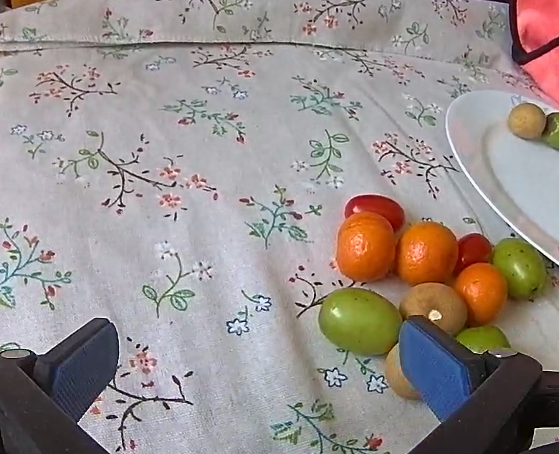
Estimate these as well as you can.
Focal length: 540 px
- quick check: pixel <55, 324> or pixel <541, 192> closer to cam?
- pixel <55, 324>
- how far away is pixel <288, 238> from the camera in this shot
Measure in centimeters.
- roughly 26.7 cm
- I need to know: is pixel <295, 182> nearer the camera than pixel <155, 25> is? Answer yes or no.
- yes
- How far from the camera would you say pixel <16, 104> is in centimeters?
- roughly 29.6 cm
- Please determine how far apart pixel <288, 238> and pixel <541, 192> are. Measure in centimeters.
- roughly 18.1 cm
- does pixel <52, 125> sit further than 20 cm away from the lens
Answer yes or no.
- yes
